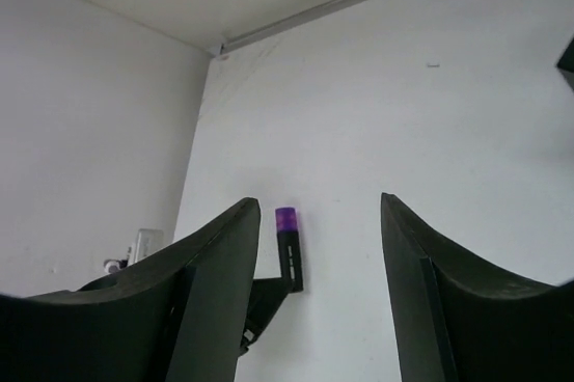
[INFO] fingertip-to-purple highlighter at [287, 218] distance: 37.0 centimetres
